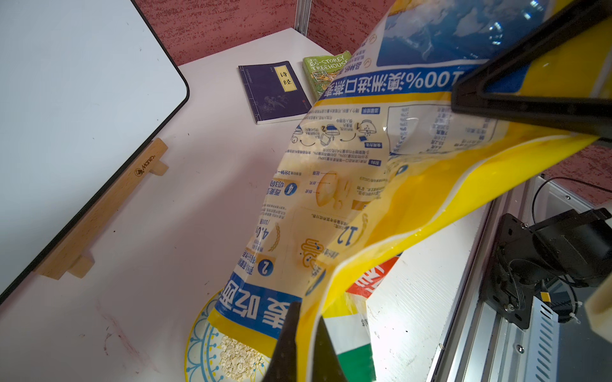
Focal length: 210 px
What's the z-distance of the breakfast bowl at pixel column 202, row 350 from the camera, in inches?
Its depth is about 9.0 inches.
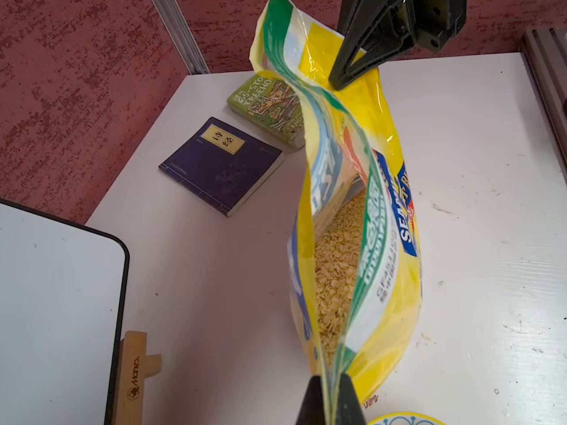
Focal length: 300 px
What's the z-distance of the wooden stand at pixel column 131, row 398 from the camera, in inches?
Its depth is about 11.6 inches.
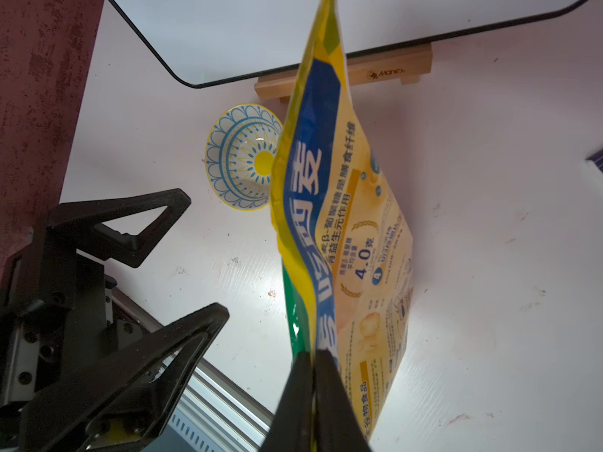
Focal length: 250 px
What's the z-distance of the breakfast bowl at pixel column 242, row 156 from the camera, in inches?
Its depth is about 14.2 inches.
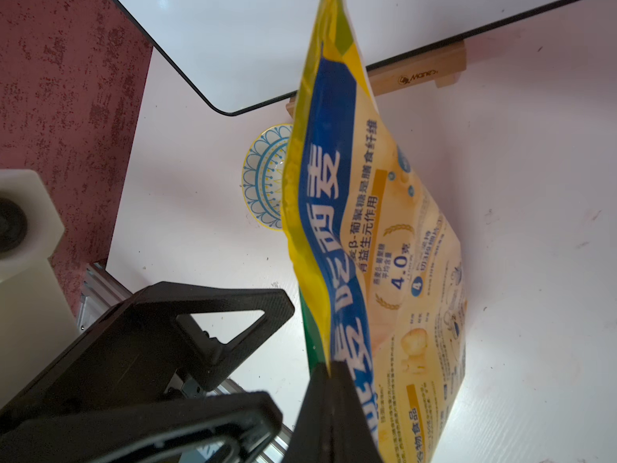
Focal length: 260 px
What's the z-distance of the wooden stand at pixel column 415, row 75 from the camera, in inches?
Its depth is about 9.8 inches.
